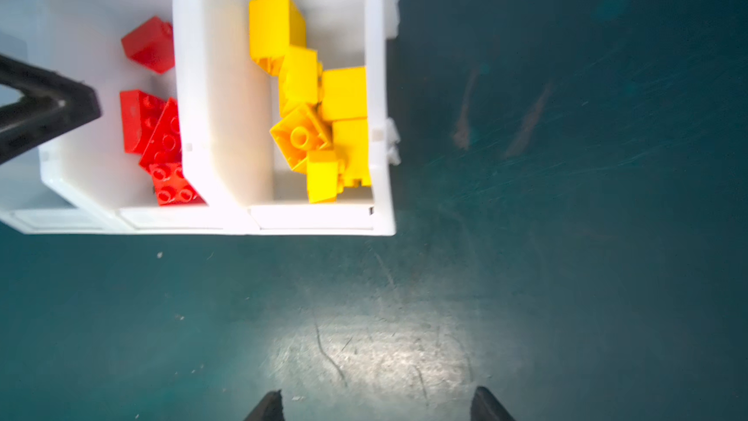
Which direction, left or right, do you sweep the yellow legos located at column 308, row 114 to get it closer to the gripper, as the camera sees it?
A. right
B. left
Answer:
A
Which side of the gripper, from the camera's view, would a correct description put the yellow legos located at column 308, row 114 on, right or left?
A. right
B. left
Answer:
B
